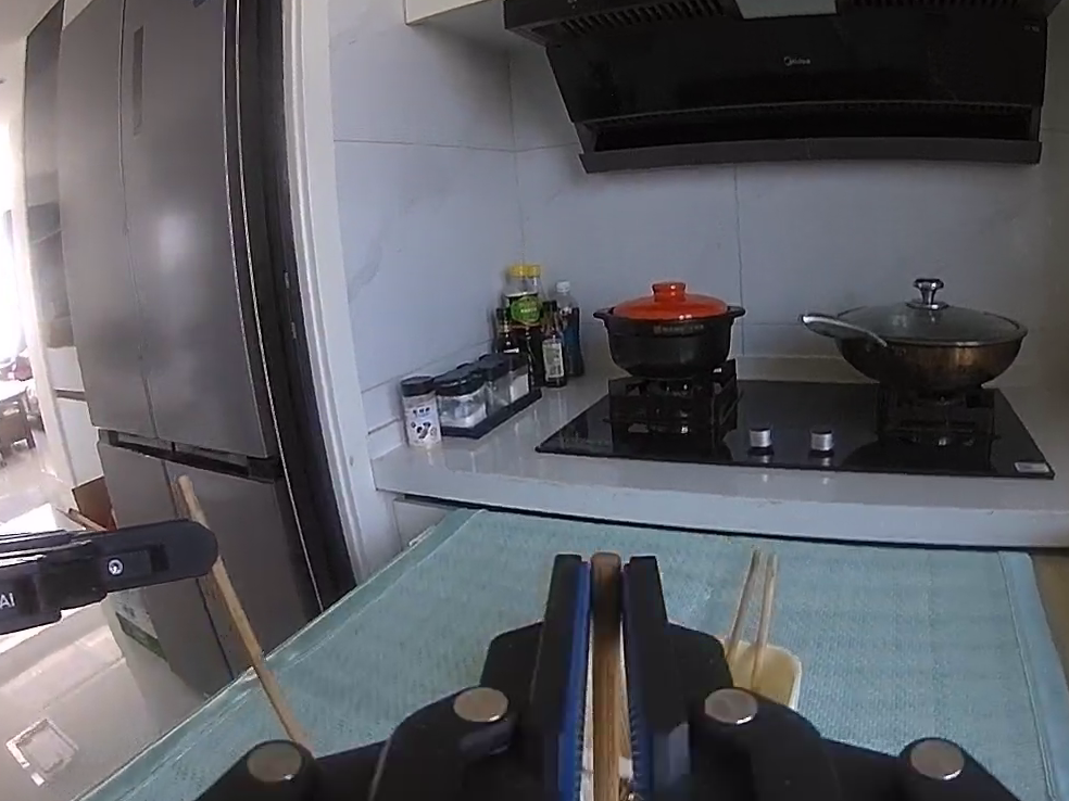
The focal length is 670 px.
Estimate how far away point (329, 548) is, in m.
1.017
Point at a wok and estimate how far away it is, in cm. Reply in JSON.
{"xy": [928, 341], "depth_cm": 82.8}
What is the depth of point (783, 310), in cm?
129.1
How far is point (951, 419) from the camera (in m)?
0.892
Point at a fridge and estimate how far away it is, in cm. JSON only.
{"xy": [178, 254], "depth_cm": 101.8}
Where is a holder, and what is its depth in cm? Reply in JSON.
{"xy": [781, 672], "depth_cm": 39.8}
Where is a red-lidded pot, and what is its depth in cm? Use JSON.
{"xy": [673, 325], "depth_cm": 102.6}
